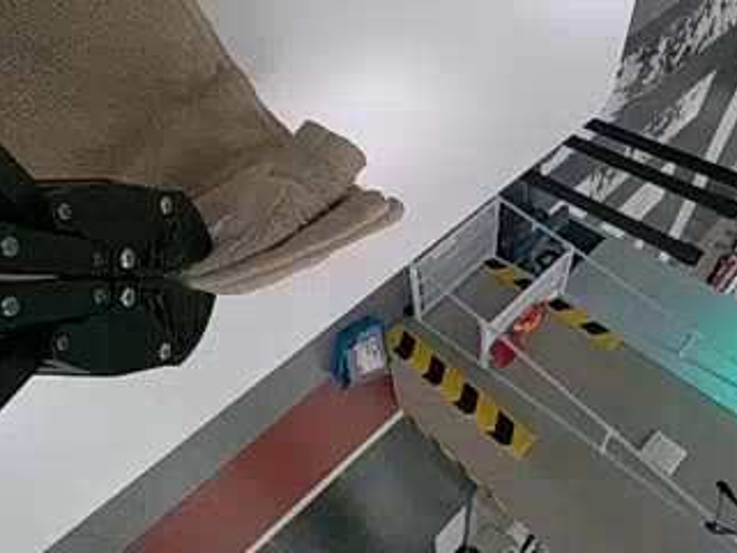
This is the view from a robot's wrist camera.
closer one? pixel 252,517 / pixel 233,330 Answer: Pixel 233,330
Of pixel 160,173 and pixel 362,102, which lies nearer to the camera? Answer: Pixel 160,173
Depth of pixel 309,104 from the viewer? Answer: 38.4 centimeters
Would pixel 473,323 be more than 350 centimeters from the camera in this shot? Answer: No
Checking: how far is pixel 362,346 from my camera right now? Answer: 211.4 centimeters
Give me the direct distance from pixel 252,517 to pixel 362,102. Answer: 262.9 centimeters
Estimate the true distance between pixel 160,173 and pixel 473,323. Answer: 208.3 centimeters
